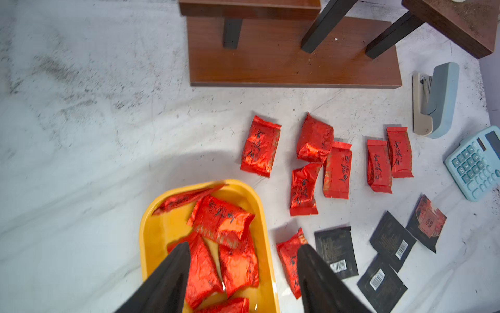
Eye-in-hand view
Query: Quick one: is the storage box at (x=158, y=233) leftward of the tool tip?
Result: Yes.
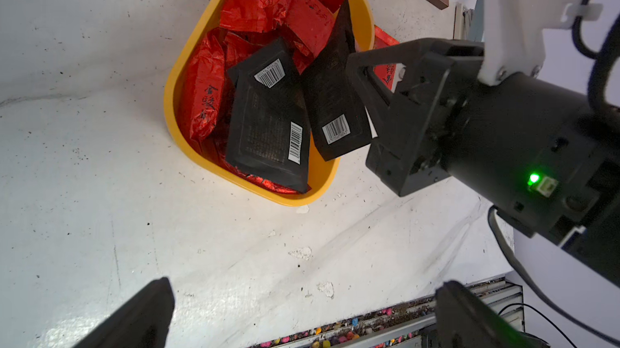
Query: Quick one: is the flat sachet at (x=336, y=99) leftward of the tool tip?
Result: No.
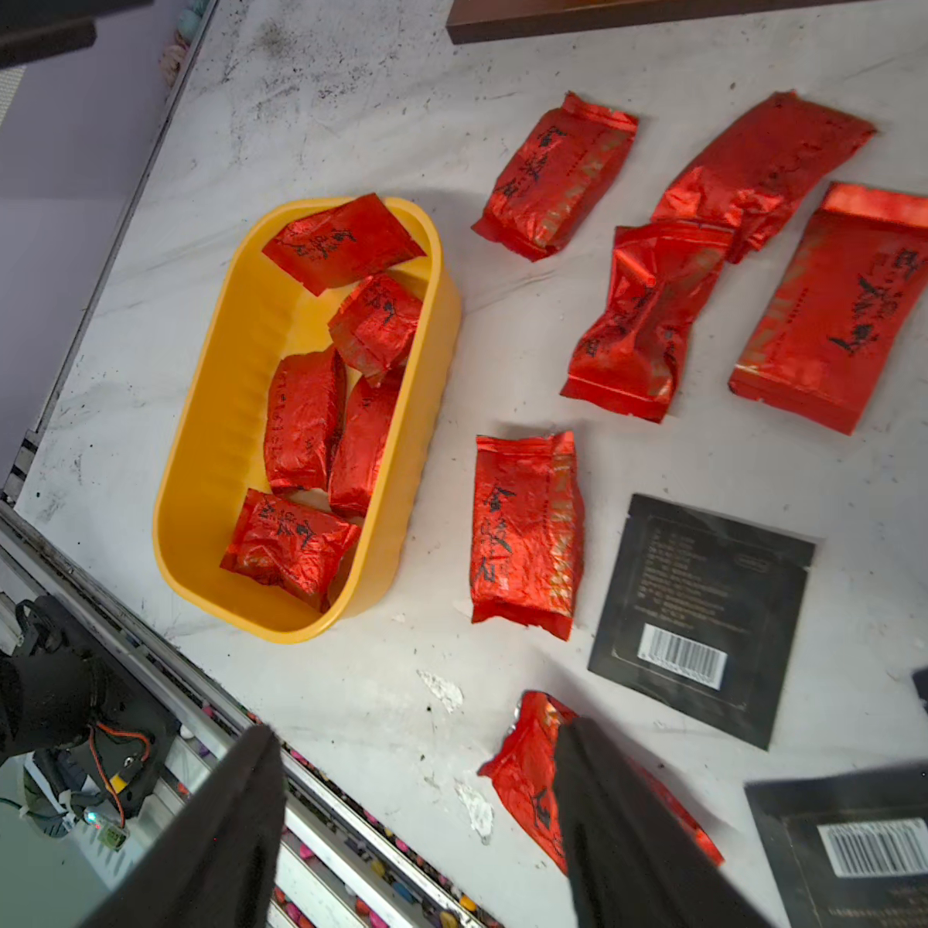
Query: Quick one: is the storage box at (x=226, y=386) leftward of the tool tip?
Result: Yes.
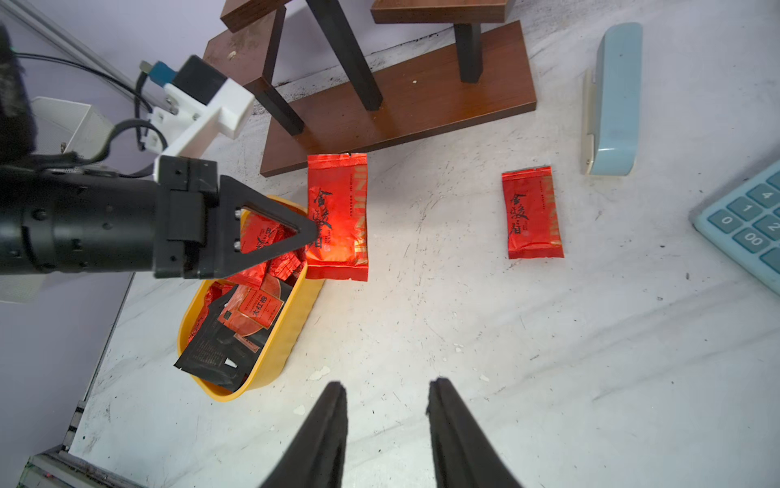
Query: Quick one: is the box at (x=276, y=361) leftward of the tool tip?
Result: Yes.
